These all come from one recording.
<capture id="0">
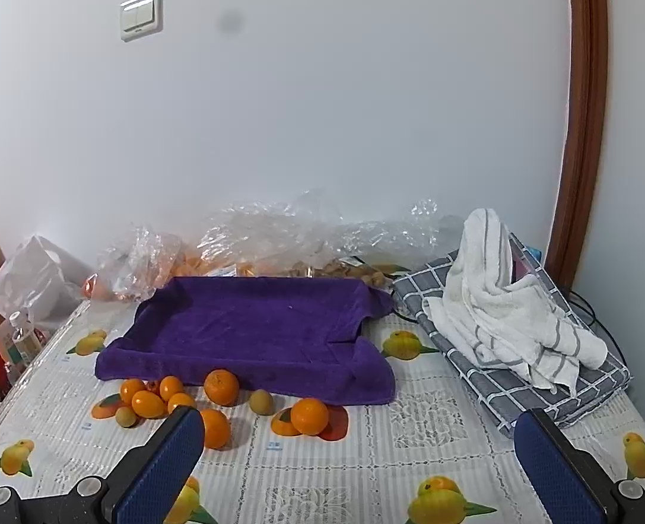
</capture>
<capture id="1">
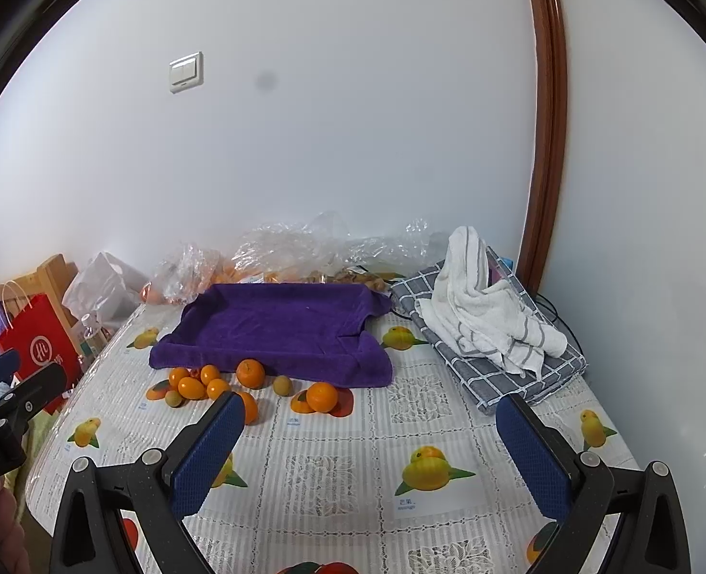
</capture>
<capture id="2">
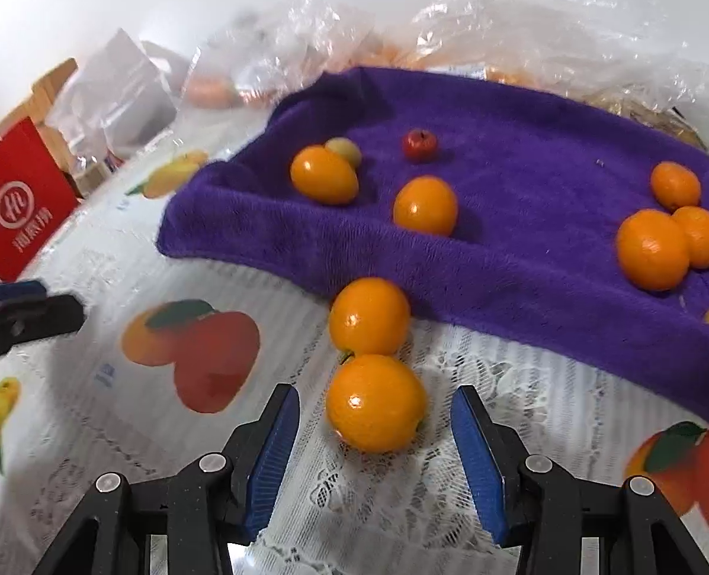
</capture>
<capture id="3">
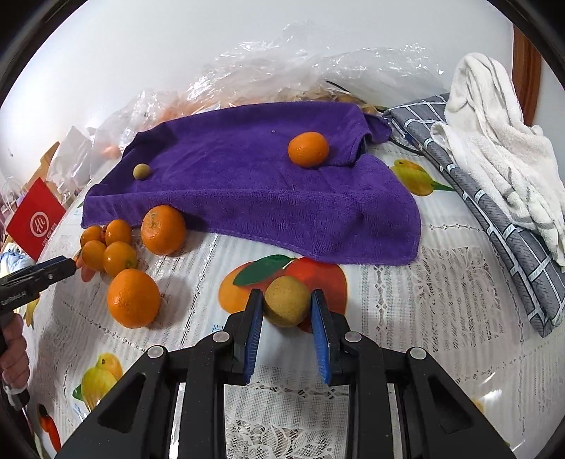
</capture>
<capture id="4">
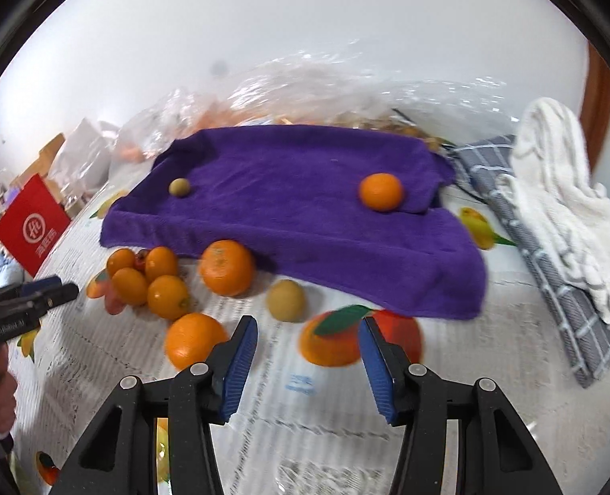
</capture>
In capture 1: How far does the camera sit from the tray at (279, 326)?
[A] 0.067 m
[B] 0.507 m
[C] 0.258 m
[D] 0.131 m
B
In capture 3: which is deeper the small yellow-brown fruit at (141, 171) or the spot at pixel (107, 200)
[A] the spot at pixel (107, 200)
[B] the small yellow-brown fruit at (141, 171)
B
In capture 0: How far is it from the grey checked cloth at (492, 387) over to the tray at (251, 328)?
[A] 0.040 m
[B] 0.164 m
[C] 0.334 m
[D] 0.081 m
C
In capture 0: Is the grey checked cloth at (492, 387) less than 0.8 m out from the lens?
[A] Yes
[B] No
A
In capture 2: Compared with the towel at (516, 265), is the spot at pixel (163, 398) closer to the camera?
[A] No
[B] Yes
A
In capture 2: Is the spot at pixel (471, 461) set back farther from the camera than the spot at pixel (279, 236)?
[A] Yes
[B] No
B
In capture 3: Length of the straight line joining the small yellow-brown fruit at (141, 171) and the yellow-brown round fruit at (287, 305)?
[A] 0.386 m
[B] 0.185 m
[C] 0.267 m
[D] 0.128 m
C
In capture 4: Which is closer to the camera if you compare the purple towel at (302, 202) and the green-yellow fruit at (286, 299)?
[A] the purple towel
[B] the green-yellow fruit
B
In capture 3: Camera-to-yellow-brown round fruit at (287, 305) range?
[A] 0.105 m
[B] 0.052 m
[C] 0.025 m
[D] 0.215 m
A
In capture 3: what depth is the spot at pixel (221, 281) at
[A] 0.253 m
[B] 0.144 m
B
